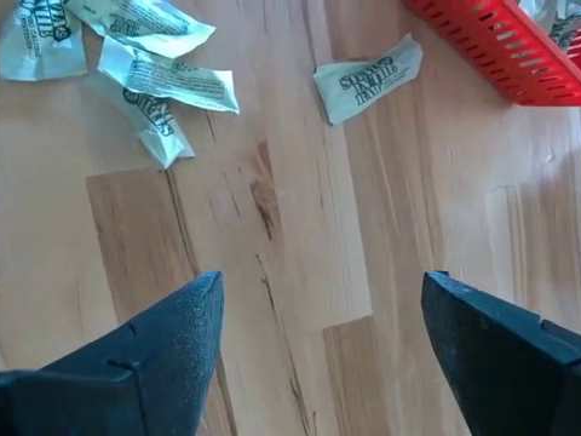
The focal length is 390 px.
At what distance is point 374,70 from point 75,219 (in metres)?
0.17

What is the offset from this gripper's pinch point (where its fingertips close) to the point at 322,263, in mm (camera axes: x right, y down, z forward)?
(7, 6, 106)

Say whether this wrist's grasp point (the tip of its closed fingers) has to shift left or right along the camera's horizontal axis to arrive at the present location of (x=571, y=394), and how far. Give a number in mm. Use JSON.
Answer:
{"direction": "right", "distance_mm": 30}

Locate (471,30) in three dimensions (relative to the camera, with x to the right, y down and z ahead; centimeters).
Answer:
(9.6, -9.9, 20.8)

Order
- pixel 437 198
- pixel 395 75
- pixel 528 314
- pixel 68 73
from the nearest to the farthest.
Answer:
pixel 528 314 → pixel 68 73 → pixel 395 75 → pixel 437 198

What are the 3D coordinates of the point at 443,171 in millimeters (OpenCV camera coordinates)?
(92, -28, 235)

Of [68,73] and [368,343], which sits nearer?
[68,73]

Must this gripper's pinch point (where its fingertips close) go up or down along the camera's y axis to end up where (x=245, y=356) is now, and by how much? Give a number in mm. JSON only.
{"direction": "down", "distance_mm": 54}

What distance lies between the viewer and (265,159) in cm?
20.4

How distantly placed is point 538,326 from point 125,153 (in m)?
0.17

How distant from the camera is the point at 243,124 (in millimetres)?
199

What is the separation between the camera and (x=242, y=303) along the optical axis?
204 mm

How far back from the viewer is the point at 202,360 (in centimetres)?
8.8

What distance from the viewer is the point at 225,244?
20.0 centimetres

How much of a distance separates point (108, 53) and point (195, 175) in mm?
63

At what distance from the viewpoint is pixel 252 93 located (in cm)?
20.0

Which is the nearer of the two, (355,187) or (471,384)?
(471,384)

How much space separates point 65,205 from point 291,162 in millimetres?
109

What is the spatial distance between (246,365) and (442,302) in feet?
0.46

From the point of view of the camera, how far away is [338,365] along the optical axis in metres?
0.22

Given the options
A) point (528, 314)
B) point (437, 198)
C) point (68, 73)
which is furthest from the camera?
point (437, 198)

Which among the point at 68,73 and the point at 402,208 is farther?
the point at 402,208

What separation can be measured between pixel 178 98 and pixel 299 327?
131 millimetres

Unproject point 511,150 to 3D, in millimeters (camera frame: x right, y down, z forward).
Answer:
(141, -43, 250)

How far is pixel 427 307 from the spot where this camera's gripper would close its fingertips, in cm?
2.6

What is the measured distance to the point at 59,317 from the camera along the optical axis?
17.9 centimetres

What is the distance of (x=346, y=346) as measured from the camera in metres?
0.22
